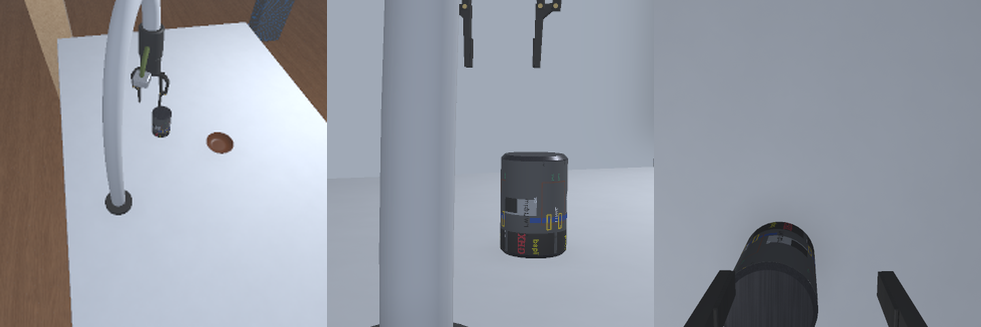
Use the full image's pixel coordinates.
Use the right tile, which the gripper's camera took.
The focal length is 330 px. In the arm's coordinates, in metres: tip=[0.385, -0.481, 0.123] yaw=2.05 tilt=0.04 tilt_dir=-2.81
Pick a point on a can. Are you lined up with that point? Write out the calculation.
Can: pixel (775, 280)
Where the gripper would land: (805, 190)
Error right in the picture: about -0.022 m
Error up in the picture: about -0.044 m
Picture right, in the arm's axes = (cos(yaw), sin(yaw)) = (cos(2.05), sin(2.05)) = (-0.461, 0.887)
Picture up, in the arm's axes = (-sin(yaw), cos(yaw)) = (-0.887, -0.461)
Move = error right * picture right + error up * picture up = -0.022 * (-0.461, 0.887) + (-0.044) * (-0.887, -0.461) = (0.049, 0.001) m
Target = tip + move = (0.385, -0.481) + (0.049, 0.001) = (0.434, -0.480) m
Length of the move = sqrt(0.049^2 + 0.001^2) = 0.049 m
Lined up (within 0.02 m)? 0.049 >= 0.02, so no
